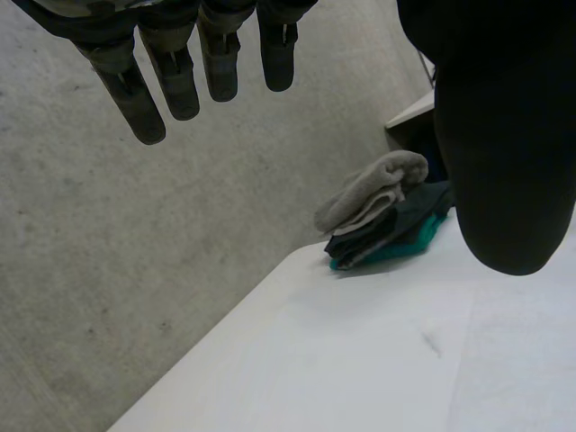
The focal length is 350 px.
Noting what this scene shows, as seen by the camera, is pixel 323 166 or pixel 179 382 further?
pixel 323 166

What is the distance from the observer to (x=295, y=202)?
109.3 cm

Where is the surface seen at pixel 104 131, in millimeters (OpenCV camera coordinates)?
(-368, -175, 703)

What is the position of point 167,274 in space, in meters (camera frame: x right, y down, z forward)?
(-0.251, 0.116, 0.732)

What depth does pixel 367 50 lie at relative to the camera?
1.802 metres

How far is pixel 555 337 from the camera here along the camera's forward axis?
33.0 cm

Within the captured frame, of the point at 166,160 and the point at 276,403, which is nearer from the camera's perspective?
the point at 276,403

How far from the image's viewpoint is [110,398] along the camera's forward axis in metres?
0.601

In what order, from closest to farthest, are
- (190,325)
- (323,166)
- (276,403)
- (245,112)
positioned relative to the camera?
(276,403)
(190,325)
(245,112)
(323,166)

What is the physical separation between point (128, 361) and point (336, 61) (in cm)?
137.1

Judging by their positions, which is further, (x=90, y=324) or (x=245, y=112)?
(x=245, y=112)

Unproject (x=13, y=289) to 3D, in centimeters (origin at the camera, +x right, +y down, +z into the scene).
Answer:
(-42.6, 10.9, 54.0)

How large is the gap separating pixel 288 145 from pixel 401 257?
2.029 ft

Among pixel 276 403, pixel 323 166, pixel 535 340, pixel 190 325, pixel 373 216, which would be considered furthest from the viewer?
pixel 323 166

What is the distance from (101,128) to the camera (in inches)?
27.56

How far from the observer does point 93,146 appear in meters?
0.680

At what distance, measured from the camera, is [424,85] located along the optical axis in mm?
2393

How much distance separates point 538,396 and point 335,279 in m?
0.418

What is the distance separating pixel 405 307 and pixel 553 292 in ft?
0.564

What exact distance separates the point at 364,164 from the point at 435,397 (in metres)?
1.232

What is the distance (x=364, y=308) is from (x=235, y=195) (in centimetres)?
49.8

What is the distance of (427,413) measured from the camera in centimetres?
32.1

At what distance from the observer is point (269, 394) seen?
456 millimetres
